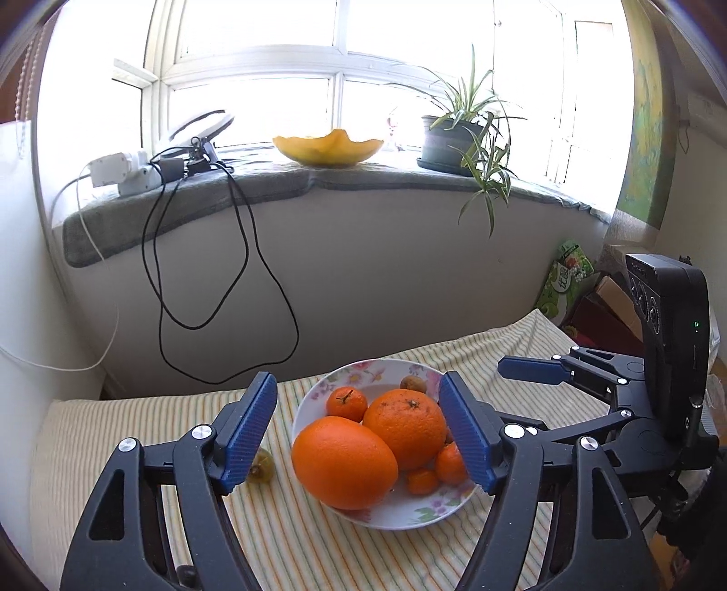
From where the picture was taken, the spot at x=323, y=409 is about 24.9cm away.
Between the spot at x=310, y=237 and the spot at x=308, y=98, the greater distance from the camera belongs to the spot at x=308, y=98.
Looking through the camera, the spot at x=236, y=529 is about 15.7cm away.
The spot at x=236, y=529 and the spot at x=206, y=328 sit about 33.9cm from each other.
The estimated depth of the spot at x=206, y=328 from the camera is 42.1cm.
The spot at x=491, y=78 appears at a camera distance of 100.3cm.
